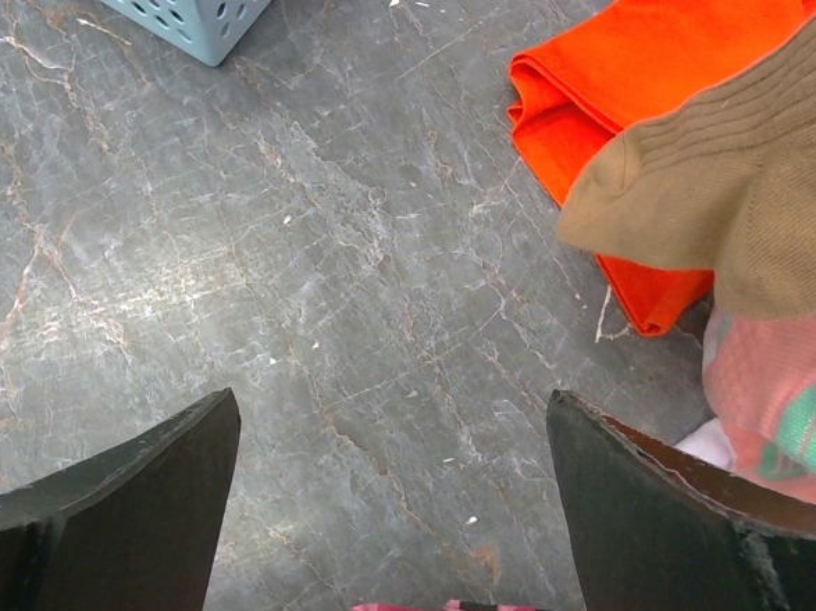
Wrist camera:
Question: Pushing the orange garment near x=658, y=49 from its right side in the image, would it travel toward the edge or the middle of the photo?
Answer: The middle

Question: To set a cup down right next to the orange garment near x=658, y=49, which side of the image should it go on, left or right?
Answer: Right

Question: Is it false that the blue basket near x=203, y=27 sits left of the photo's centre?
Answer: No

